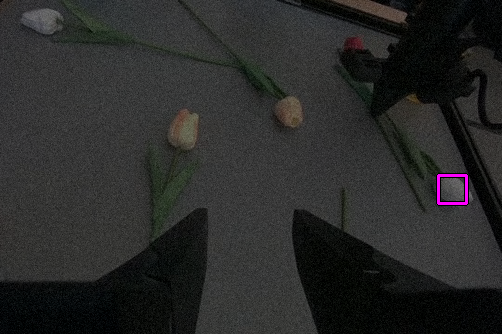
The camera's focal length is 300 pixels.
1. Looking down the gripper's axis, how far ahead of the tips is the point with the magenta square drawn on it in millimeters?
260 millimetres
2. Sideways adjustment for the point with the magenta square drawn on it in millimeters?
288 millimetres right
